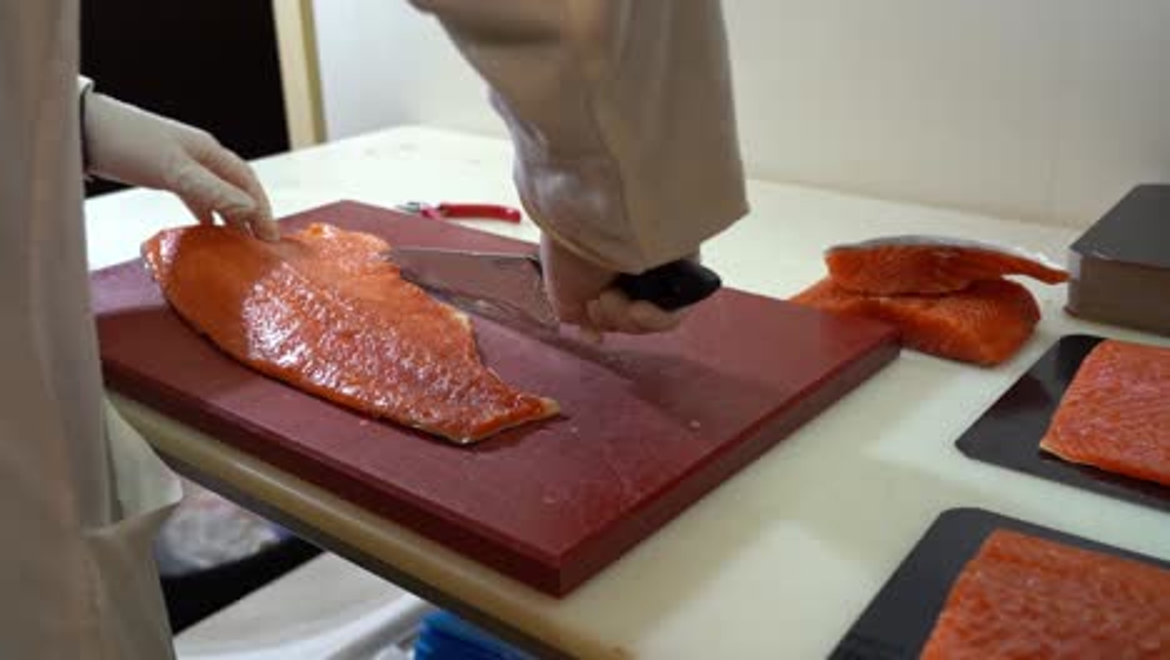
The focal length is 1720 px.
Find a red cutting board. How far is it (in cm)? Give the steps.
Position in the image: (543, 466)
Opposite edges: (108, 383), (888, 361)
Size in pixels = sqrt((888 - 108)^2 + (383 - 361)^2) = 780 px
Real size ≈ 58.0 cm
Depth = focal length * real size / size in pixels = 1720 * 58.0 / 780 = 127.9 cm
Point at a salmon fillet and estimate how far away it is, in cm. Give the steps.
Position in the image: (338, 326)
Opposite edges: (148, 241), (548, 416)
Size in pixels = sqrt((548 - 148)^2 + (416 - 241)^2) = 437 px
Real size ≈ 35.9 cm
Depth = focal length * real size / size in pixels = 1720 * 35.9 / 437 = 141.3 cm
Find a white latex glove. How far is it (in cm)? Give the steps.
Position in the image: (173, 163)
Opposite edges: (86, 116), (278, 231)
Size in pixels = sqrt((278 - 86)^2 + (231 - 116)^2) = 224 px
Real size ≈ 20.3 cm
Depth = focal length * real size / size in pixels = 1720 * 20.3 / 224 = 155.9 cm
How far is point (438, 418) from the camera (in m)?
1.267
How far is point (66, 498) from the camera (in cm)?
116.5
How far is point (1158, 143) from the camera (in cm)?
165.3
